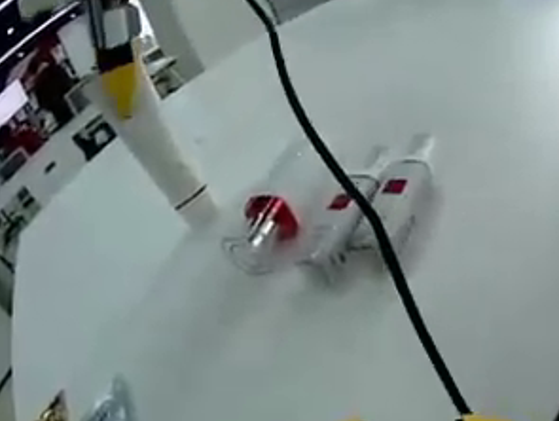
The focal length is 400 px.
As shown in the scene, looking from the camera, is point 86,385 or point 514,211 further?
point 86,385

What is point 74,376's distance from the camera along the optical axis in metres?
0.344

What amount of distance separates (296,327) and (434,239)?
10.8 cm

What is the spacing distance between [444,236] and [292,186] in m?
0.172

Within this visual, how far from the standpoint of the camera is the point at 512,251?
0.208 meters

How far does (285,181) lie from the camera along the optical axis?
0.401 metres

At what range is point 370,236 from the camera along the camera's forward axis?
243 mm

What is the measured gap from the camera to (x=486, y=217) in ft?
0.785

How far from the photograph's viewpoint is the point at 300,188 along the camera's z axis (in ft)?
1.232

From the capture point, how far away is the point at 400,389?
0.600 ft

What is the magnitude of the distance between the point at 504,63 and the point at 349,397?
1.352ft

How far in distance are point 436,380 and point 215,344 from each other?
16.2 cm

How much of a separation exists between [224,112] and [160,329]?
1.510 feet

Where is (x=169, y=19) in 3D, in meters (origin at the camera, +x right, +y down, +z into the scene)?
(-0.882, -1.343, 2.608)

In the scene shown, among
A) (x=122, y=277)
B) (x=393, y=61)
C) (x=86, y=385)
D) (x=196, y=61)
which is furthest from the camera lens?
(x=196, y=61)

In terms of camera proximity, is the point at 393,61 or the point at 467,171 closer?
the point at 467,171

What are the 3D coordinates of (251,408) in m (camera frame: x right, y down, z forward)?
(-0.023, 0.116, 0.221)

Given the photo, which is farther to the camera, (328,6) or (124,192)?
(328,6)

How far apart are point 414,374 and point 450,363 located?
20 mm

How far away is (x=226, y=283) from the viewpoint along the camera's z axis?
0.324m

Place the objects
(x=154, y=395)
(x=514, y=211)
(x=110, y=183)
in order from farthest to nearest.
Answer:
(x=110, y=183) → (x=154, y=395) → (x=514, y=211)

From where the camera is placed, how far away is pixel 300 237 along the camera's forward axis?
12.48 inches

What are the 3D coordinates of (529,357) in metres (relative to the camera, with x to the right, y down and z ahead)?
(0.118, 0.073, 0.157)
